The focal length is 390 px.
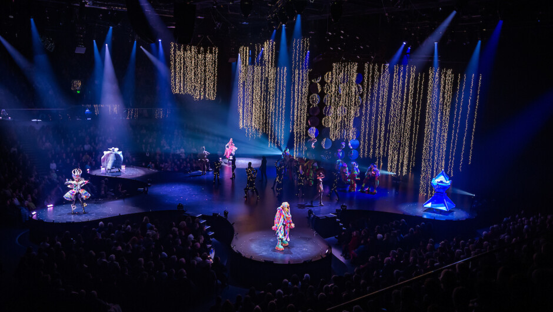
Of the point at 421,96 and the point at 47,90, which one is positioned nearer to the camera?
the point at 421,96

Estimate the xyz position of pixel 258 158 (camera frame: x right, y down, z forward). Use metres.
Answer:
(-1.11, 0.13, 24.42)

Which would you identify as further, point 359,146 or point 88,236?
point 359,146

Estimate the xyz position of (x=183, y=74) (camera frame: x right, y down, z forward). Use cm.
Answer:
(-601, -525, 2544)

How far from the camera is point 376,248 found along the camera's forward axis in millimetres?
10047

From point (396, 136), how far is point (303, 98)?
560 centimetres

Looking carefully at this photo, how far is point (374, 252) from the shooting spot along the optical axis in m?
10.0

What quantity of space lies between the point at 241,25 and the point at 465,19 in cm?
1042

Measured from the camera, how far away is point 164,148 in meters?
23.2

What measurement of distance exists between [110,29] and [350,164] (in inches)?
574

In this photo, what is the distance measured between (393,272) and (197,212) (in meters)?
6.95

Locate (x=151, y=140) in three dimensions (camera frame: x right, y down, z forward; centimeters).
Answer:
(-750, -94, 2370)

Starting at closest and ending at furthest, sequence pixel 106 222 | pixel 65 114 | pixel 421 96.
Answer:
pixel 106 222 → pixel 421 96 → pixel 65 114

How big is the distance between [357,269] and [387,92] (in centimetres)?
1399

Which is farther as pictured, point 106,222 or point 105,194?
point 105,194

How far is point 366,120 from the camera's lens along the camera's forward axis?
69.2 feet

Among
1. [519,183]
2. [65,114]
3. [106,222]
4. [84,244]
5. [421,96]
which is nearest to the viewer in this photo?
[84,244]

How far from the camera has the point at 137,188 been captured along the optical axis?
15.3m

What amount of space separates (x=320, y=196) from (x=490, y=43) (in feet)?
28.6

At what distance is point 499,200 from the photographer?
45.6 feet

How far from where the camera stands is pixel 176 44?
23141 millimetres

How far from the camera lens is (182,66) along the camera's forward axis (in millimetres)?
24266

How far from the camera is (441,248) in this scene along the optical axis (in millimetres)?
8422
